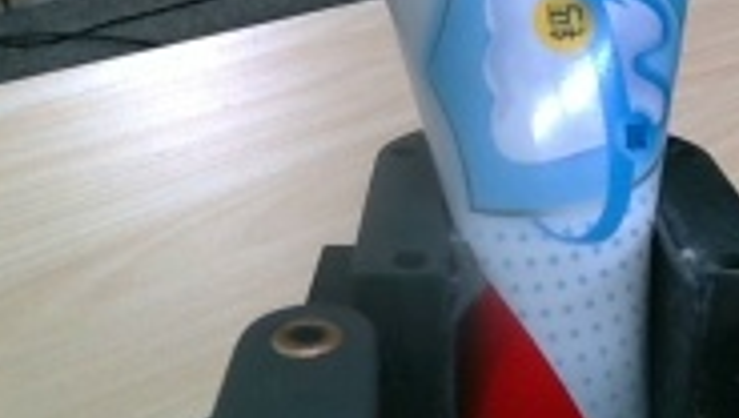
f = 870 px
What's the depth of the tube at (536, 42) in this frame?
I'd say 76 millimetres.
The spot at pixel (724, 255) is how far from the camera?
The depth is 75 millimetres.
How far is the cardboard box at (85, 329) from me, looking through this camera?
I can't spot any cardboard box.
